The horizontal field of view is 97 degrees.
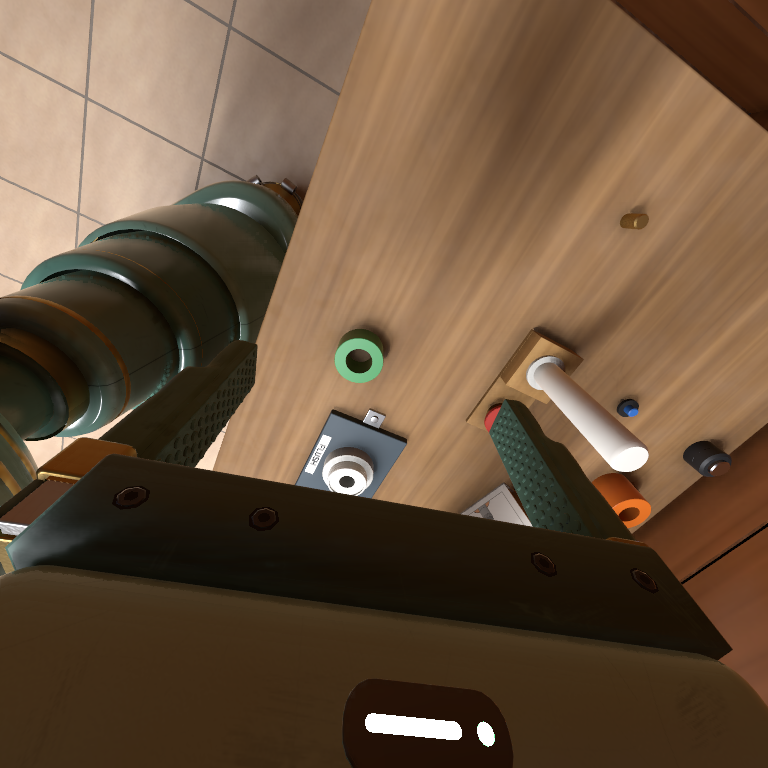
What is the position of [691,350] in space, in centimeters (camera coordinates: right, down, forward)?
(36.7, -4.0, 40.3)

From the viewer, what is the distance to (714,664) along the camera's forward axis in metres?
0.05

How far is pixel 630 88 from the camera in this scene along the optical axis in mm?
289

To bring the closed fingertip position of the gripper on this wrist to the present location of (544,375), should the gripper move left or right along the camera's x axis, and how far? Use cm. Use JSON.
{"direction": "right", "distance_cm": 17.2}

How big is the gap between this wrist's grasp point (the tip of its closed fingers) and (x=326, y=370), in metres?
0.27

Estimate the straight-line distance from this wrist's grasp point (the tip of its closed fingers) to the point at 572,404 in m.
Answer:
0.23

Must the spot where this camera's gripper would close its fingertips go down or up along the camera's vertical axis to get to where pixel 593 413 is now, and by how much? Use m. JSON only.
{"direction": "down", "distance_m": 0.022}

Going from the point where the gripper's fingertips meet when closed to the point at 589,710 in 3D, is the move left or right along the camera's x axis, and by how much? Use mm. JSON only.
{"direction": "right", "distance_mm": 27}

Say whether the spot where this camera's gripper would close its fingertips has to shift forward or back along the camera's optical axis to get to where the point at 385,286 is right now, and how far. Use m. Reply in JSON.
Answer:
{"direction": "forward", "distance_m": 0.212}

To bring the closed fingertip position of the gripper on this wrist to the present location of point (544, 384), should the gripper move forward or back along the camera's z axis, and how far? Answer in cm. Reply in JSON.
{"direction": "forward", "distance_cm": 20.2}

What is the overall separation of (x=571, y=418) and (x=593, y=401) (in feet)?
0.08

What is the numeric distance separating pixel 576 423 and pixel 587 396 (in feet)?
0.10

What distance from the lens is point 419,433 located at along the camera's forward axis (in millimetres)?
456

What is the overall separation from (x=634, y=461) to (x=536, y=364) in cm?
14.7

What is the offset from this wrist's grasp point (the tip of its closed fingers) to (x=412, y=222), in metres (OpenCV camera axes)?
(0.030, -0.164, 0.184)

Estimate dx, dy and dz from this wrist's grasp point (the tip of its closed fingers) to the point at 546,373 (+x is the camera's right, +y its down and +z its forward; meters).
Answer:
(0.174, -0.014, 0.206)

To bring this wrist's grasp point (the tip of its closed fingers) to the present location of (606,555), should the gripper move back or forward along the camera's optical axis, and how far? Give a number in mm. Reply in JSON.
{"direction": "back", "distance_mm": 86}

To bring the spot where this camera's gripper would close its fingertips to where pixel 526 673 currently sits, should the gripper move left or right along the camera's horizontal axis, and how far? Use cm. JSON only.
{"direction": "right", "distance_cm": 2.0}

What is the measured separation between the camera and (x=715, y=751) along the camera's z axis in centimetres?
4.2

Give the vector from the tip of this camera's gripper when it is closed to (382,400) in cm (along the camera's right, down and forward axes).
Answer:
(-0.1, 1.8, 27.9)
